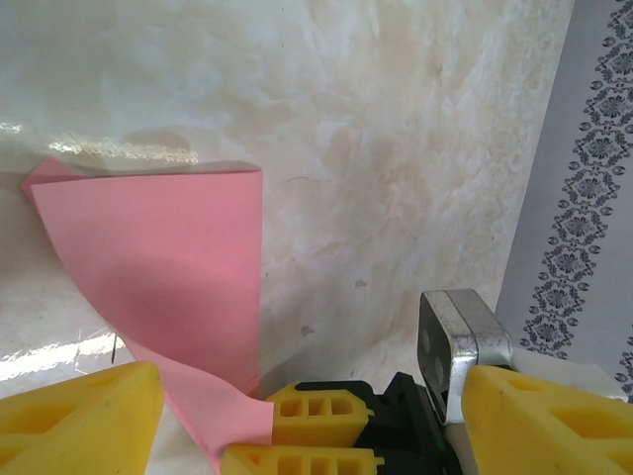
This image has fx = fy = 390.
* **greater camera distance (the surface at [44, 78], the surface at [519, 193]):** The surface at [519, 193]
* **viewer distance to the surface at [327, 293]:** 22.6 centimeters
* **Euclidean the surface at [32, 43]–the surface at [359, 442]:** 17.5 centimeters
